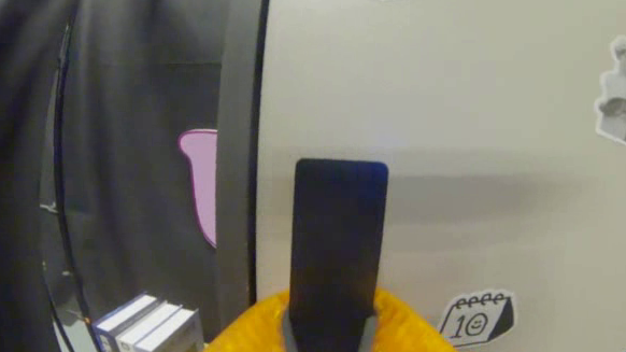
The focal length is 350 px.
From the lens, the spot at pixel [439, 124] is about 13.2 cm away.
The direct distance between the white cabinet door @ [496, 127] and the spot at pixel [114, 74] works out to 69.8 cm.
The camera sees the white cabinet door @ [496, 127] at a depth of 13.1 cm.
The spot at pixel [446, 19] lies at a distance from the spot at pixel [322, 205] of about 10.0 cm.
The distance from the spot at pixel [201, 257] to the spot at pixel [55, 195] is 37.7 cm.
